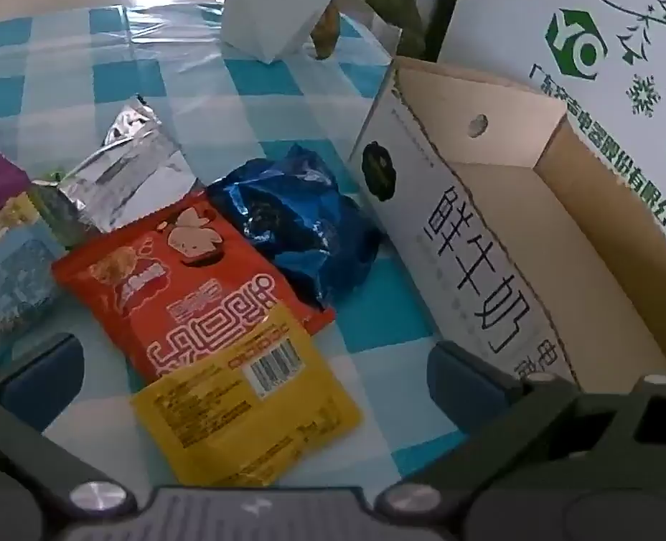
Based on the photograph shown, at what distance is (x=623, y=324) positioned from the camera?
1.135ft

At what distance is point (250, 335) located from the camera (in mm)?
217

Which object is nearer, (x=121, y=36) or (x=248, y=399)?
(x=248, y=399)

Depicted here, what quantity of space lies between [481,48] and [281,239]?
0.367m

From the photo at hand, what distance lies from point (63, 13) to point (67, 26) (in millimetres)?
30

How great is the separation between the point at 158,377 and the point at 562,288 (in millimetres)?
275

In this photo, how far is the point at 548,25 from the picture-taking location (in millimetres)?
411

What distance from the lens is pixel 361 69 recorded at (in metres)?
0.472

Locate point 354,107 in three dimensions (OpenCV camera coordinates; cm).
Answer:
(2.0, -13.4, 42.5)

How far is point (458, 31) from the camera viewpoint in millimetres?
536

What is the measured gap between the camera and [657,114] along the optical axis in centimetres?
33.2

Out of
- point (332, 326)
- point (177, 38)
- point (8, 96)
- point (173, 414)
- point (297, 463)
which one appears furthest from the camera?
point (177, 38)

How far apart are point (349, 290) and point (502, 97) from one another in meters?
0.196

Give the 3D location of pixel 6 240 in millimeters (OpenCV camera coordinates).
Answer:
(-161, -12, 228)

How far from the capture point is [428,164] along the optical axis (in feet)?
0.935

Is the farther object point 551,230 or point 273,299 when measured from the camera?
point 551,230

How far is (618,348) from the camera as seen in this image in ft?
1.080
